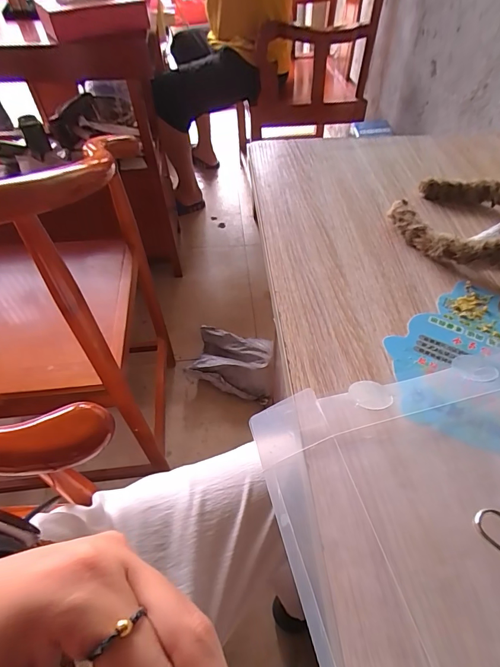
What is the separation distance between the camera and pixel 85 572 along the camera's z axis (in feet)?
0.368

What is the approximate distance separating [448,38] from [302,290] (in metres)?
1.292

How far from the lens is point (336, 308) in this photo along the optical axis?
0.344 metres

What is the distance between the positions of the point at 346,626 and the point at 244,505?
0.224m

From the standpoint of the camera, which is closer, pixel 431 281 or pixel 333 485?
pixel 333 485

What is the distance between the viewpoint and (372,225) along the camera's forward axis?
1.416 feet

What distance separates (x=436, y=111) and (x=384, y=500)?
1.368 metres

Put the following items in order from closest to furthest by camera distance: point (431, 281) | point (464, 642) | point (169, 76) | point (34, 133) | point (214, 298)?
point (464, 642), point (431, 281), point (34, 133), point (214, 298), point (169, 76)

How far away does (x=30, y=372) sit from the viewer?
2.168ft

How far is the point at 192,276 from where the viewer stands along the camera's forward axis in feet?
5.302

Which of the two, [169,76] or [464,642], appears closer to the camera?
[464,642]

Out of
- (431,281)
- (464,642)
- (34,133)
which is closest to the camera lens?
(464,642)

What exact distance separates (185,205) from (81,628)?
2019 millimetres

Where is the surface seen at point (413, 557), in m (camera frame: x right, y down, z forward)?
(0.100, 0.137, 0.203)

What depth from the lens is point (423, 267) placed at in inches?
15.18

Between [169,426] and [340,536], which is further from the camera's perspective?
[169,426]

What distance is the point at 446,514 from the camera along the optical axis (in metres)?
0.219

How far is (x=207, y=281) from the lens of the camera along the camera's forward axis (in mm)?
1555

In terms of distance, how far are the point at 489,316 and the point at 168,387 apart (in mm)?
963

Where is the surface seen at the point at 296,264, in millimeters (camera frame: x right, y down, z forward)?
(49, -64, 387)

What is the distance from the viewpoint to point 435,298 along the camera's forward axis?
1.152ft

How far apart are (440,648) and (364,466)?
0.107m

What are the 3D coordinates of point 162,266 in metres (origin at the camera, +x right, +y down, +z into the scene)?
(-0.320, -0.231, 1.498)
